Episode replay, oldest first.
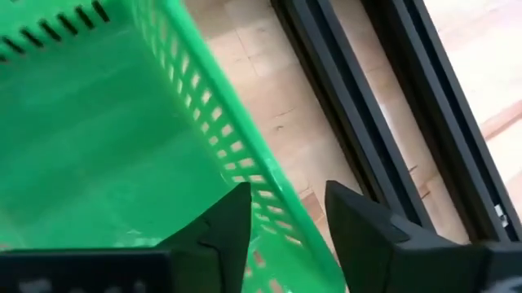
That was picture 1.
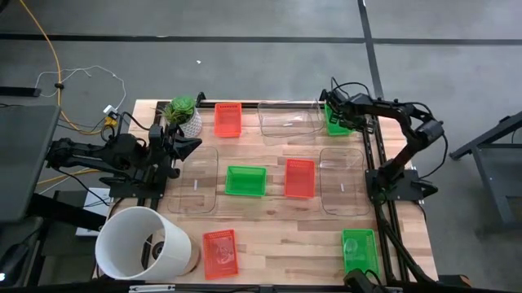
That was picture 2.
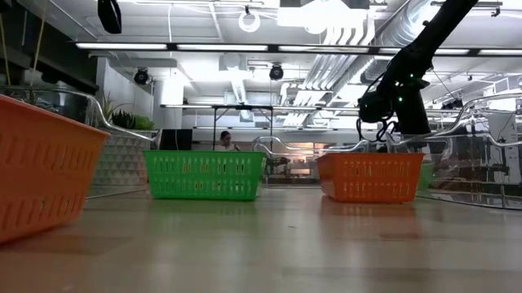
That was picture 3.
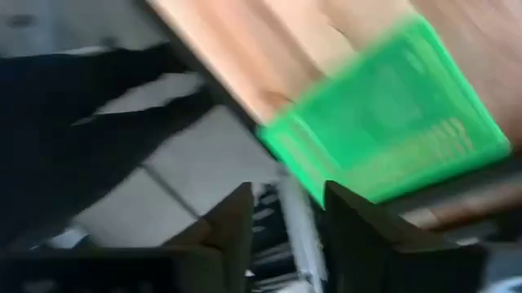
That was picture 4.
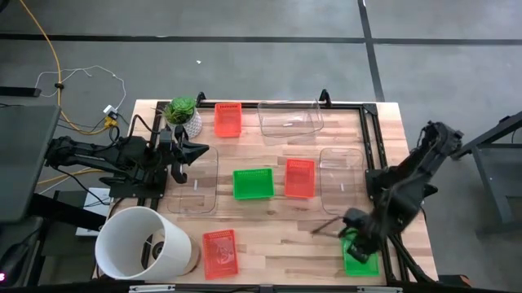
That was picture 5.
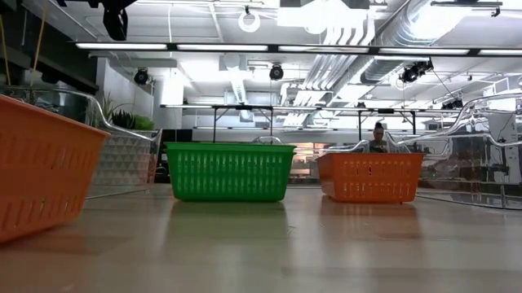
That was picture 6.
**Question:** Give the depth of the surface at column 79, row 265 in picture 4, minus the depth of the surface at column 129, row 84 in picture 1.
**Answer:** -3.6 in

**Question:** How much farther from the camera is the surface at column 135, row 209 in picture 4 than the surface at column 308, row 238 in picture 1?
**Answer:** 64.5 in

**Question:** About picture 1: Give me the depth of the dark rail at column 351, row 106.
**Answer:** 5.5 in

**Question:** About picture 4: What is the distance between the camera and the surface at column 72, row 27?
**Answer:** 45.9 in

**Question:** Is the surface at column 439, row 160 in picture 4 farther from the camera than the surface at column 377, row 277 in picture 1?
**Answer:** yes

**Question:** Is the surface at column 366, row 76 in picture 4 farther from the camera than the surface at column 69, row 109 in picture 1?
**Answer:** yes

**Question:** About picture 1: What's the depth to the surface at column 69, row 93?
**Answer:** 4.7 in

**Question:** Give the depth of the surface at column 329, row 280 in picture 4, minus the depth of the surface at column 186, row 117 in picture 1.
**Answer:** 9.2 in

